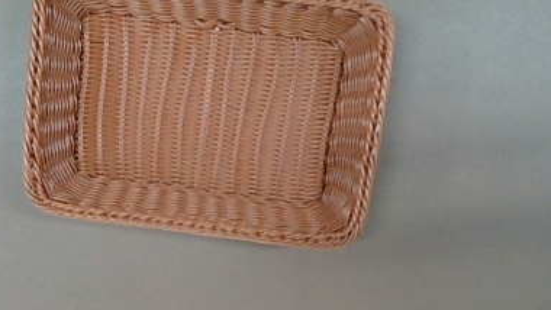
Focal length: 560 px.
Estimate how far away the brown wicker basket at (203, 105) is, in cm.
54.3
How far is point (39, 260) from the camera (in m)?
0.64
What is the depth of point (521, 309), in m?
0.65
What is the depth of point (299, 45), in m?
0.59
